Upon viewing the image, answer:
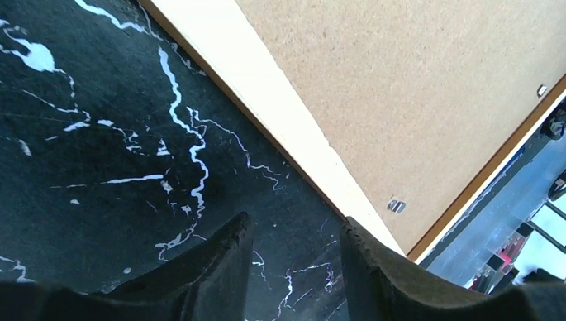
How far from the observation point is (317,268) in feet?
0.770

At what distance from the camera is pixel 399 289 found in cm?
6.9

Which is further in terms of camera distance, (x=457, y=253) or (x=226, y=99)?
(x=457, y=253)

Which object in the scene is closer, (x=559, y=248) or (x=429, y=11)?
(x=429, y=11)

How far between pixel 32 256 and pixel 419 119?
0.582 ft

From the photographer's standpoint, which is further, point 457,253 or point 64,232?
point 457,253

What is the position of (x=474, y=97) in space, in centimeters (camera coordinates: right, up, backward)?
(12.0, 3.9, -21.8)

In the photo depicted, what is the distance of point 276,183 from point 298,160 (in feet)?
0.071

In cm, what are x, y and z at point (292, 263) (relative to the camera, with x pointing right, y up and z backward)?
(0.6, -6.1, -20.9)

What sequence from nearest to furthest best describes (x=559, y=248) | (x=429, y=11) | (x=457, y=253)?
(x=429, y=11)
(x=457, y=253)
(x=559, y=248)

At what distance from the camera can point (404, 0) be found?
0.135 metres

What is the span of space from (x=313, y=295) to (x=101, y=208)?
180 mm

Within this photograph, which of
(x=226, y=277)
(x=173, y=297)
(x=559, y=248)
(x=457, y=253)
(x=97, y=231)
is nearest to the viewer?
(x=173, y=297)

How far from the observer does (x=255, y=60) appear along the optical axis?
11.0cm

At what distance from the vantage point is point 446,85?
0.188 metres

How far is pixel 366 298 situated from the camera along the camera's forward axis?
8.7 centimetres

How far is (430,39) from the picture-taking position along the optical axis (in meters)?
0.158

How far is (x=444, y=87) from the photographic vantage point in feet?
0.620

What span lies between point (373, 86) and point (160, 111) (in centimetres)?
8.7

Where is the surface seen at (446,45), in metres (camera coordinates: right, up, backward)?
(0.078, 0.055, -0.168)

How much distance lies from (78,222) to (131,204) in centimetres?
1.6

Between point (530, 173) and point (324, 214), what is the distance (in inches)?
18.24

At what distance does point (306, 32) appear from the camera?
115 mm
